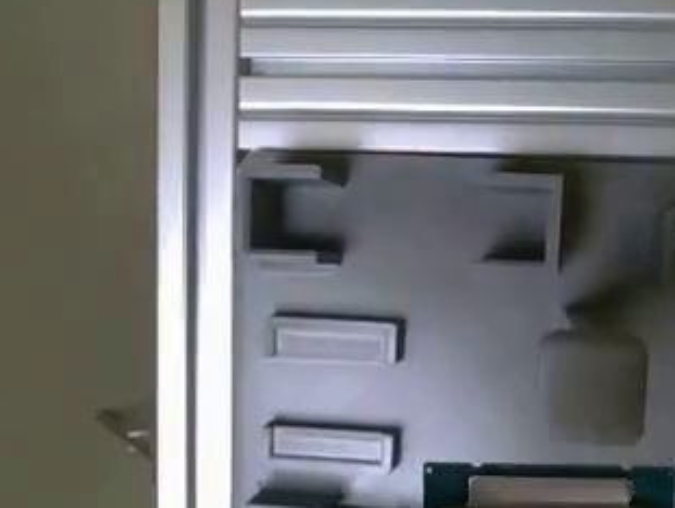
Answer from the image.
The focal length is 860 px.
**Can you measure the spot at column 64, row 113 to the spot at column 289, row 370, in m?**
1.103 m

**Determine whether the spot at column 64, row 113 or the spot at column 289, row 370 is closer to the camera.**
the spot at column 289, row 370

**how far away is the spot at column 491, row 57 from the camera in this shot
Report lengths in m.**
0.360 m

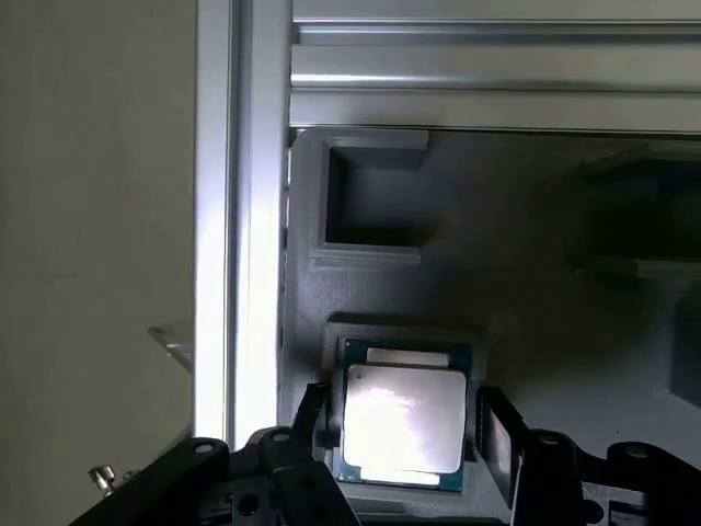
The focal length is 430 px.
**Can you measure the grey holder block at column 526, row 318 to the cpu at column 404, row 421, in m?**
0.058 m

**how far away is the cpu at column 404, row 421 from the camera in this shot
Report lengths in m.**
0.147 m

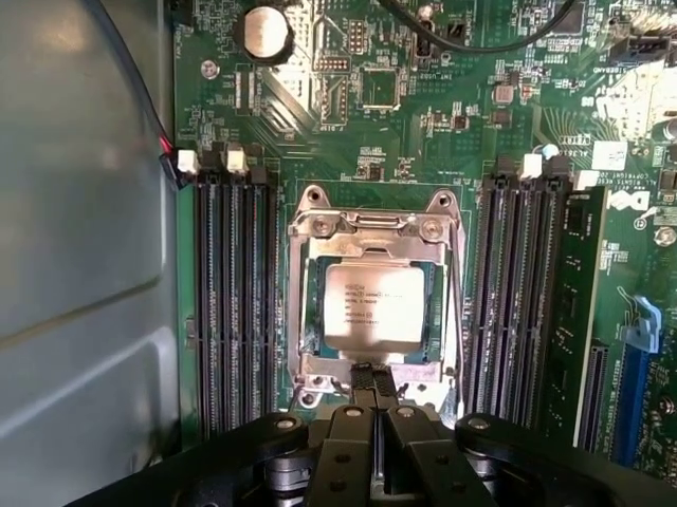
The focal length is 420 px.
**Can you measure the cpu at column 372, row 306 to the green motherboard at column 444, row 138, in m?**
0.077 m

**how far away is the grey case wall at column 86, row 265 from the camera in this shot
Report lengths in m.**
0.134 m

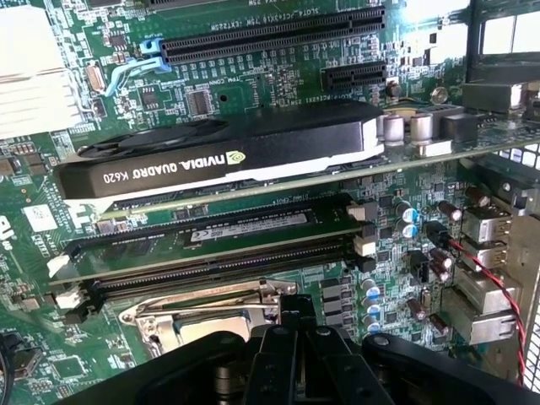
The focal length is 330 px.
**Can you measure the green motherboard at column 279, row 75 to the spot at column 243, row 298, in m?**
0.116 m

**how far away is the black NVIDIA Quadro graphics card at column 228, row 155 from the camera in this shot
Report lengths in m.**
0.084 m

